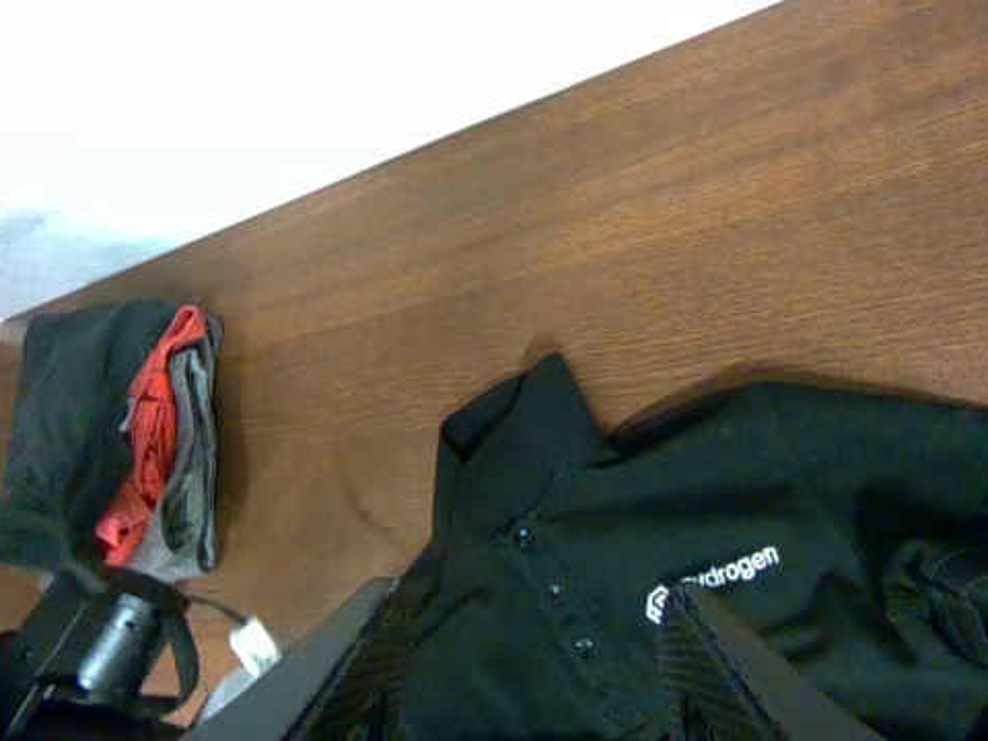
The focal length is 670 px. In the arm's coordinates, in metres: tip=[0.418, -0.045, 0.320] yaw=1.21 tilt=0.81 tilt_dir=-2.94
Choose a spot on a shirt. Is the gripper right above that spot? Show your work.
Shirt: at (807, 513)
Where the gripper would land: (819, 551)
Offset right in the image ≈ -0.004 m
Offset up in the image ≈ 0.020 m
Image right, in the arm's axes = (cos(yaw), sin(yaw)) = (cos(1.21), sin(1.21)) = (0.353, 0.936)
Image up, in the arm's axes = (-sin(yaw), cos(yaw)) = (-0.936, 0.353)
Move = offset right · image right + offset up · image up = -0.004 · (0.353, 0.936) + 0.020 · (-0.936, 0.353) = (-0.020, 0.003) m
Goal = tip + move = (0.418, -0.045) + (-0.020, 0.003) = (0.398, -0.042) m
Length of the move = √((-0.020)² + 0.003²) = 0.02022 m
Lined up (within 0.02 m)? 0.02022 ≥ 0.02, so no
